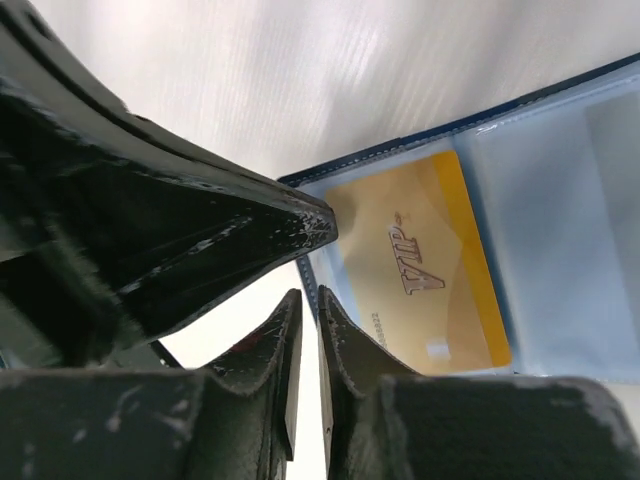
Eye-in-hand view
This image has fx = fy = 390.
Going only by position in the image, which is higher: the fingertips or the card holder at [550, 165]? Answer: the card holder at [550, 165]
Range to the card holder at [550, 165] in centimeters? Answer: 12.9 centimeters
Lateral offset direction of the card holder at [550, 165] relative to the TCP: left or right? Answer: right
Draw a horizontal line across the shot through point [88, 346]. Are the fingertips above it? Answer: yes
